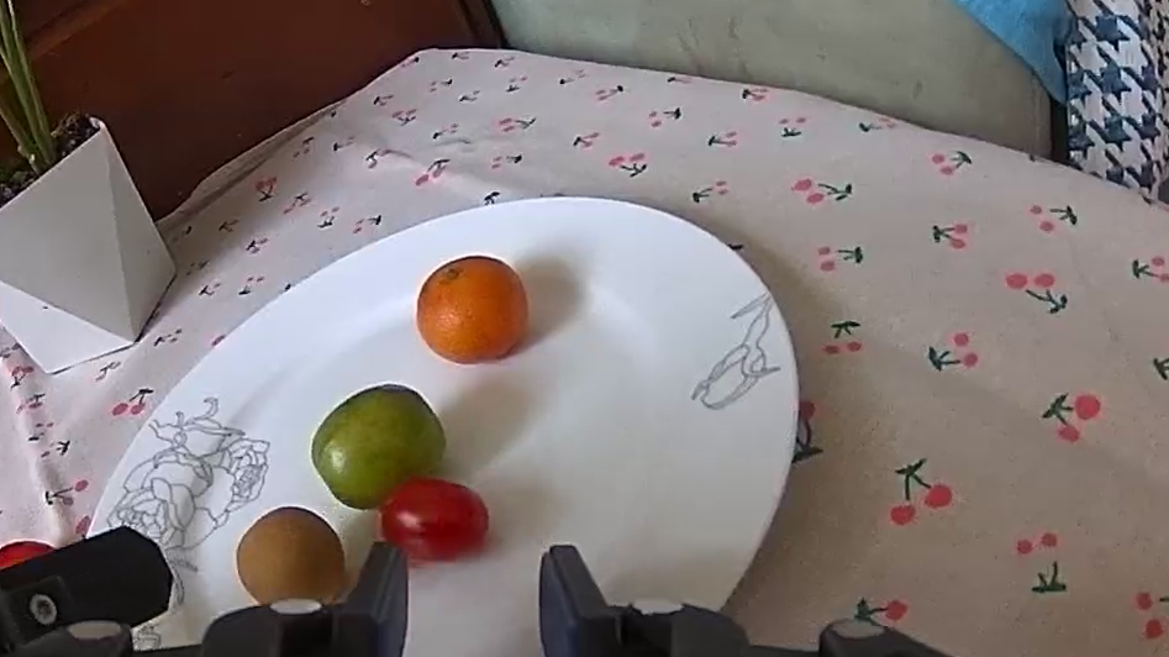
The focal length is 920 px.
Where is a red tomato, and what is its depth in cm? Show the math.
Pixel: (436, 518)
Edge pixels: (379, 521), (489, 521)
Apparent span = 489 - 379 = 110 px
Actual span: about 2.5 cm
Depth = focal length * actual span / apparent span = 920 * 2.5 / 110 = 20.9 cm
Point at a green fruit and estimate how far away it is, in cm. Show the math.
Pixel: (378, 447)
Edge pixels: (318, 477), (435, 412)
Apparent span = sqrt((435 - 318)^2 + (477 - 412)^2) = 134 px
Actual span: about 3.3 cm
Depth = focal length * actual span / apparent span = 920 * 3.3 / 134 = 22.7 cm
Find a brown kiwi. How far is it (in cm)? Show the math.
Pixel: (291, 555)
Edge pixels: (236, 556), (344, 554)
Apparent span = sqrt((344 - 236)^2 + (556 - 554)^2) = 108 px
Actual span: about 2.5 cm
Depth = focal length * actual span / apparent span = 920 * 2.5 / 108 = 21.3 cm
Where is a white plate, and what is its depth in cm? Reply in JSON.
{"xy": [637, 287], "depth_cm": 25.2}
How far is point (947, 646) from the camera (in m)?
0.153
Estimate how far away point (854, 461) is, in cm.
19.3
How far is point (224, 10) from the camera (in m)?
0.436
